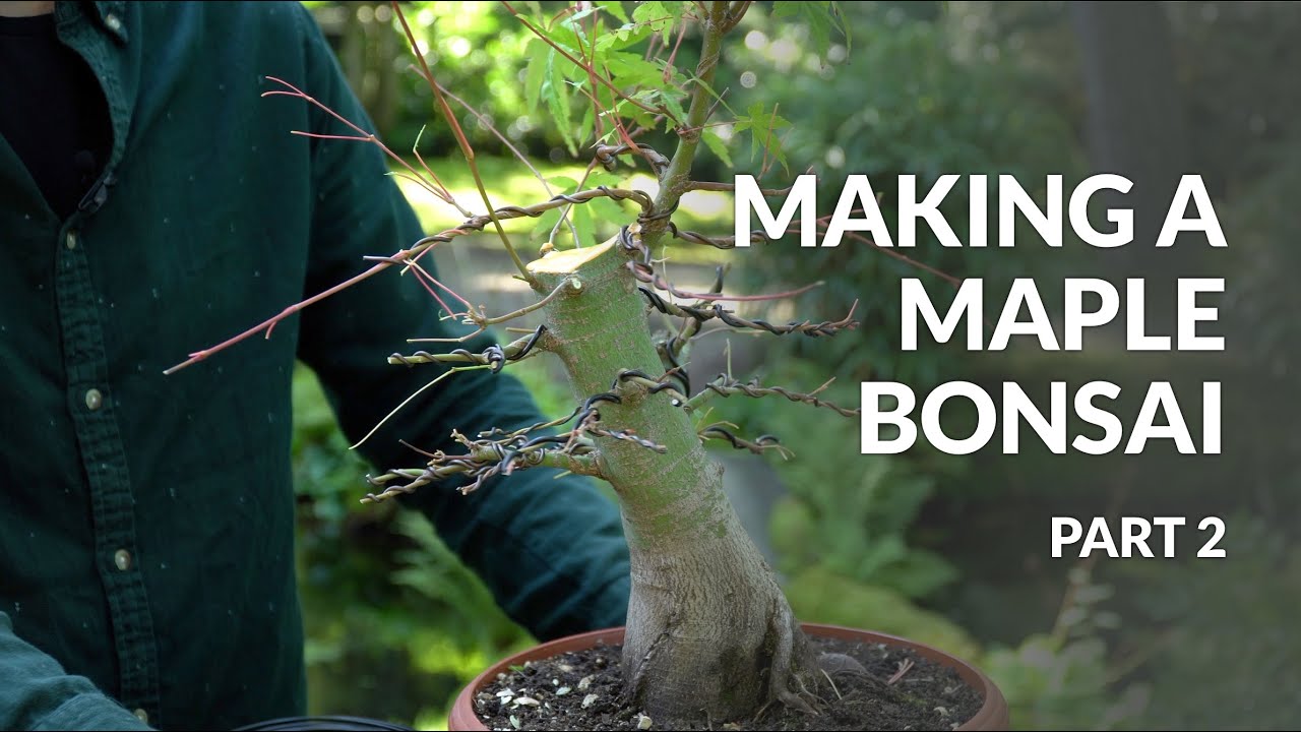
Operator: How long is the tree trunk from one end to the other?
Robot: I'd say 237 mm.
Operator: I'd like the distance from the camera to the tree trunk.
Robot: It's about 881 mm away.
